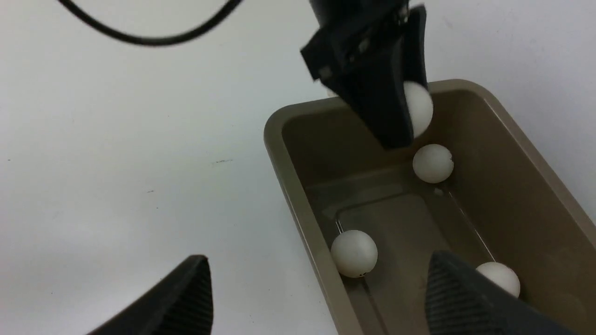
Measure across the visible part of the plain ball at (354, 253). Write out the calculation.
Physical size ≈ 3.9 cm
Edge pixels: (345, 231), (364, 275)
Size in pixels = √((364 − 345)² + (275 − 231)²) = 48 px
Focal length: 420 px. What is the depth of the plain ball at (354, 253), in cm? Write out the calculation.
Depth = focal length × physical size / size in pixels = 420 × 3.9 / 48 = 34.1 cm
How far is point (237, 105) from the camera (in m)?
0.459
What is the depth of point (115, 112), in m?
0.425
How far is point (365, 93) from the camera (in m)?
0.294
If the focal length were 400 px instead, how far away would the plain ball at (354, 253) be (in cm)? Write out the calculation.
Depth = focal length × physical size / size in pixels = 400 × 3.9 / 48 = 32.5 cm
